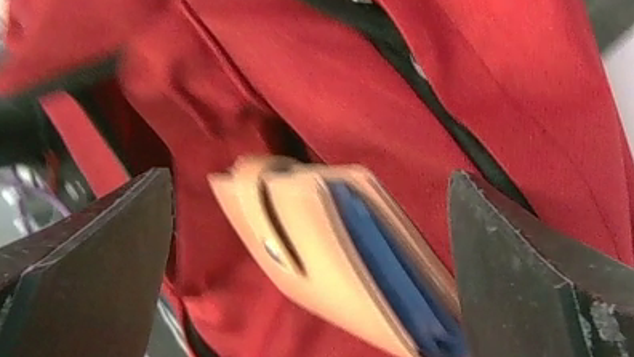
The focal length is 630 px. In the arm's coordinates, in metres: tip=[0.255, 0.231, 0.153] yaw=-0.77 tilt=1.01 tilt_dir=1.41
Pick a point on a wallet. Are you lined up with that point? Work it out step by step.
Wallet: at (325, 231)
Spot straight below the gripper: (407, 161)
Gap right in the image ~ -0.019 m
Gap up in the image ~ -0.022 m
Image right, in the arm's axes = (cos(yaw), sin(yaw)) = (cos(-0.77), sin(-0.77)) = (0.718, -0.696)
Image up, in the arm's axes = (-sin(yaw), cos(yaw)) = (0.696, 0.718)
Move = gap right * image right + gap up * image up = -0.019 * (0.718, -0.696) + (-0.022) * (0.696, 0.718) = (-0.029, -0.003) m
Target = tip + move = (0.255, 0.231) + (-0.029, -0.003) = (0.226, 0.228) m
Length of the move = sqrt((-0.029)**2 + (-0.003)**2) = 0.029 m
Lined up (within 0.02 m)? 0.029 >= 0.02, so no
